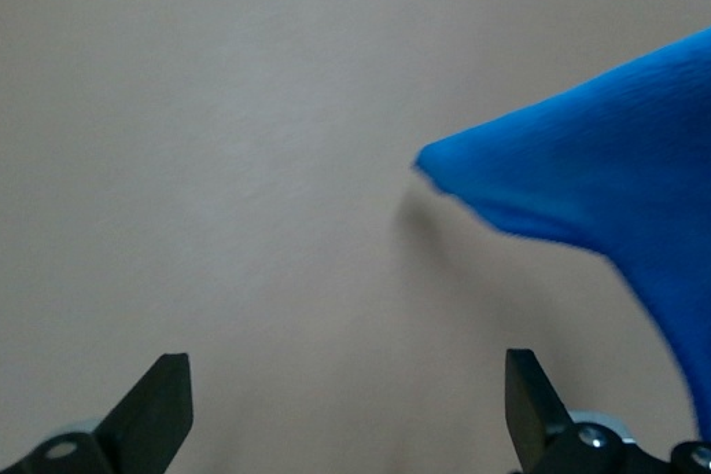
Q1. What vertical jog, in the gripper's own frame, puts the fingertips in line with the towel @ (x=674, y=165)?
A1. The gripper should go 59 mm up.

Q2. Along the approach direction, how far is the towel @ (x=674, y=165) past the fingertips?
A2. It's 21 mm.

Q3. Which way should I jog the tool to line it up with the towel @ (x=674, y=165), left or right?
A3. Right, no doubt.

